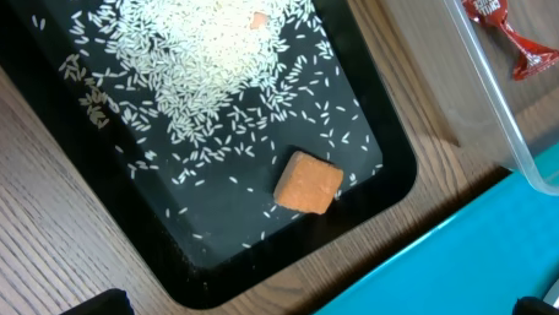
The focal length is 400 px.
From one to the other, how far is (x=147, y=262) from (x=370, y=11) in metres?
0.226

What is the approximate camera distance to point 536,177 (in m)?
0.211

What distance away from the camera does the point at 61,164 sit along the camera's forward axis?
279 millimetres

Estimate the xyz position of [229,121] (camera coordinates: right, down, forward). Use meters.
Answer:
(-0.033, -0.024, 0.282)

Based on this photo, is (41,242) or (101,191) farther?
(41,242)

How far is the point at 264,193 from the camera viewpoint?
0.294 meters

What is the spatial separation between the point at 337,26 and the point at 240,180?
126 mm

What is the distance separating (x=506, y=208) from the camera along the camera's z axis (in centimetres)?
32.0

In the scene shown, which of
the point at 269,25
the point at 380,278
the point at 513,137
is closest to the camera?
the point at 513,137

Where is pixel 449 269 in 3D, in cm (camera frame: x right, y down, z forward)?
(14.5, 9.6, 32.4)

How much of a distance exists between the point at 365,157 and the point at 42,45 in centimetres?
22.4

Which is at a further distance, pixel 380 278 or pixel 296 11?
pixel 380 278

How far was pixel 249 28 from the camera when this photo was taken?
272 millimetres

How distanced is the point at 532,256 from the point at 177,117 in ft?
1.055

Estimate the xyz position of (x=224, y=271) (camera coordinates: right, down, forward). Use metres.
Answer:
(-0.039, 0.084, 0.294)

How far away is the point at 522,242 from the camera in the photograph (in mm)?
327

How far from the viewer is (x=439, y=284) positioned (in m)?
0.326

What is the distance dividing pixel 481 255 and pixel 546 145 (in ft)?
0.362

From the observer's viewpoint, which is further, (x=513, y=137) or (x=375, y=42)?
(x=375, y=42)

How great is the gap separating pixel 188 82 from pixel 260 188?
8.8cm

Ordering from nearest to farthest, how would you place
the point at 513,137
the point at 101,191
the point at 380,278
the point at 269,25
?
the point at 513,137, the point at 101,191, the point at 269,25, the point at 380,278

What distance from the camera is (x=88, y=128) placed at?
10.66 inches

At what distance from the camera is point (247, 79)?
27.8 cm
